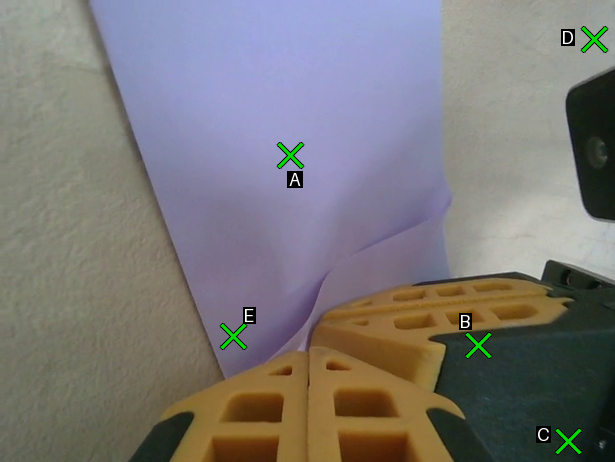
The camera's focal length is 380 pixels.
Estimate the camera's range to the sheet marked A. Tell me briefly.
About 8.9 centimeters.
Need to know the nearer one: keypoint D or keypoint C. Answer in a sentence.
Pretty sure it's keypoint C.
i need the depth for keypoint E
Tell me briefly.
Somewhere near 9.1 centimeters.
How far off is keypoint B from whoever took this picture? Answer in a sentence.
It's roughly 7.8 centimeters from the lens.
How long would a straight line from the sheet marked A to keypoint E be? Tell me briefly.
Looks like 4.6 centimeters.
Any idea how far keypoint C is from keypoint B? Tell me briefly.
Roughly 2.8 centimeters.
